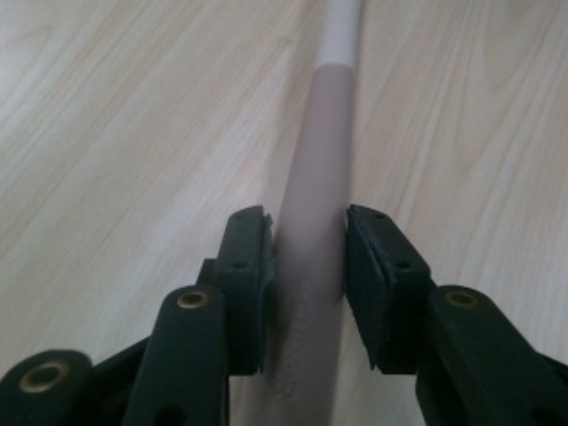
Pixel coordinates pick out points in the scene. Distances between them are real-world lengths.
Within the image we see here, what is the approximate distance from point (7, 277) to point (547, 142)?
0.616 feet

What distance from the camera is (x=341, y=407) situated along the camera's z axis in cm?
9.4

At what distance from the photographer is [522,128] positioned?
145 mm

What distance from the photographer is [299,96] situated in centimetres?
14.3

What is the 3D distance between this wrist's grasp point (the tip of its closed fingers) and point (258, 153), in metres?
0.038

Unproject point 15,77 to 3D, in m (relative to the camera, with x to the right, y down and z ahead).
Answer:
(-0.101, -0.051, 0.140)

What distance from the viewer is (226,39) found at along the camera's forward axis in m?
0.152

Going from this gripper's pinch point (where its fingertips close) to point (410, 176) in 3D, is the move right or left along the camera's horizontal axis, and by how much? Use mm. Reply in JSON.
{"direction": "right", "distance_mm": 38}

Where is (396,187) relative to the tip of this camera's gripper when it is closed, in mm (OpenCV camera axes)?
(33, -16, 18)

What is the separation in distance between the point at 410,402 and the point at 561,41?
0.157 metres

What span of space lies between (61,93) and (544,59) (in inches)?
7.46

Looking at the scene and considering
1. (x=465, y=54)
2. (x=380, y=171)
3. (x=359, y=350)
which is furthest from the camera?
(x=465, y=54)

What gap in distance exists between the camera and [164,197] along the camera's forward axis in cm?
12.6

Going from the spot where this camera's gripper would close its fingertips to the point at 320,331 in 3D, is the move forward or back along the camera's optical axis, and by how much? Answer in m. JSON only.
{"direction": "back", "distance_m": 0.021}

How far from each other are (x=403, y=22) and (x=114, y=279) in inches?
5.89

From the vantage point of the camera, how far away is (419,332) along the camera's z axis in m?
0.075

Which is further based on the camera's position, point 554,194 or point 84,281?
point 554,194

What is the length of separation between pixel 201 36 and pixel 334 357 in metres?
0.129

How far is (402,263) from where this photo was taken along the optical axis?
0.076m

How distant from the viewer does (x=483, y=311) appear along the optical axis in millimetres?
67

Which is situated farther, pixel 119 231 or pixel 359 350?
pixel 119 231

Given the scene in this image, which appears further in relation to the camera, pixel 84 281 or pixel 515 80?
pixel 515 80

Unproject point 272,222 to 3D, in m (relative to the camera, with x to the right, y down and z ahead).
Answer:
(-0.003, 0.003, 0.106)

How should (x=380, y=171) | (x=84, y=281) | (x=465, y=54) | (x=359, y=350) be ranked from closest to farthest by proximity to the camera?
(x=359, y=350) → (x=84, y=281) → (x=380, y=171) → (x=465, y=54)

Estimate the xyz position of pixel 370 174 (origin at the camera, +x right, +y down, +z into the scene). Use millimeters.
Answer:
(29, -13, 132)

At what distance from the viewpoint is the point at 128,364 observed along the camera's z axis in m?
0.065

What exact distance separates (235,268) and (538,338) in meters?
0.098
